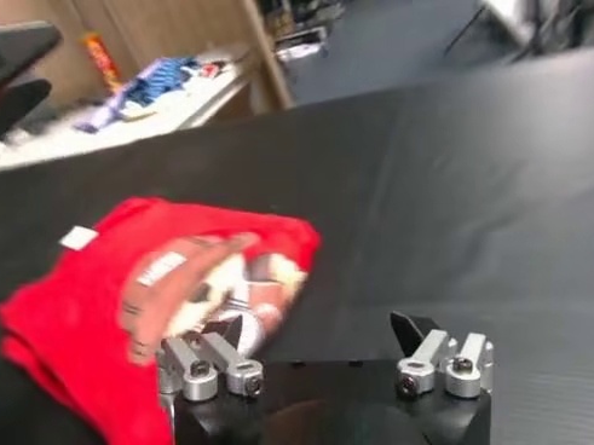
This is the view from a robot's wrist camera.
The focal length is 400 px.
the point at (265, 93) rearward offset from the point at (352, 292): 93.5 cm.
nearer the camera, the point at (505, 140) or the point at (450, 296): The point at (450, 296).
the point at (561, 196) range from camera: 34.8 cm.
measured distance the point at (450, 296) to the point at (505, 140): 25.8 cm.
